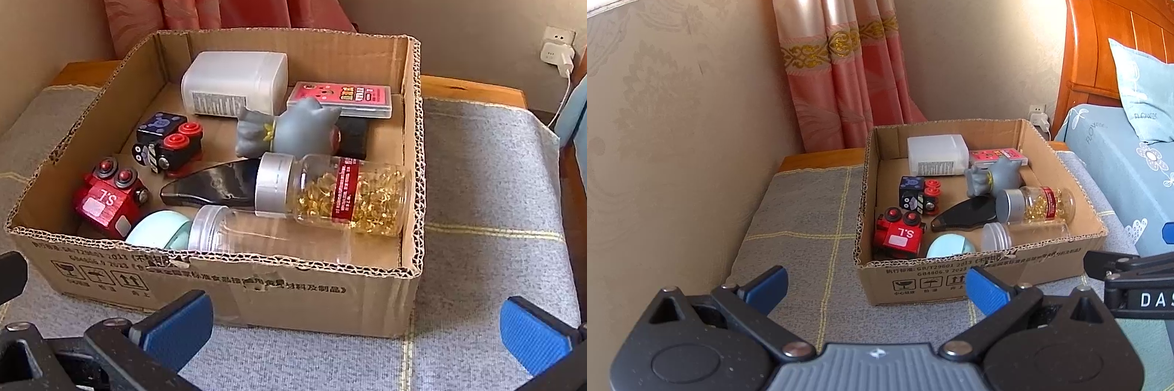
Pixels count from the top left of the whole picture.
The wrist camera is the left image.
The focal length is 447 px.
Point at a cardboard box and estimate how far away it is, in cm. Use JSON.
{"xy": [312, 293], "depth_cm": 22.3}
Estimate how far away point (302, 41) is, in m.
0.39
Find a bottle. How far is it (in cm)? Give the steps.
Pixel: (340, 195)
Endpoints: (328, 225), (337, 157)
Size in pixels = √((337 - 328)² + (225 - 157)²) = 69 px
Physical size ≈ 4.3 cm
Depth = focal length × physical size / size in pixels = 447 × 4.3 / 69 = 27.9 cm
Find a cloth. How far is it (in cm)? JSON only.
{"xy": [493, 202], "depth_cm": 34.7}
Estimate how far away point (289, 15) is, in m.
0.75
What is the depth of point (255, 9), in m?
0.72
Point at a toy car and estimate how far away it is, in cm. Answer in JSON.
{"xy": [166, 141], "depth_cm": 30.7}
